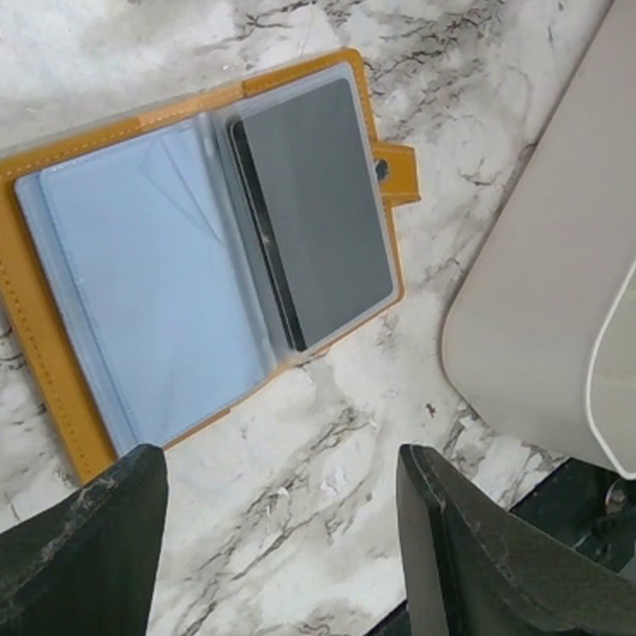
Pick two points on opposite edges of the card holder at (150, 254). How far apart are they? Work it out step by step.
True size ~ 9.9 cm
Edges: (156, 106), (270, 376)
Size in pixels = sqrt((270 - 156)**2 + (376 - 106)**2) = 293 px
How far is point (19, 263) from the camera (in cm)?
20.4
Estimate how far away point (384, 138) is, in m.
0.30
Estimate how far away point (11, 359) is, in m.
0.21
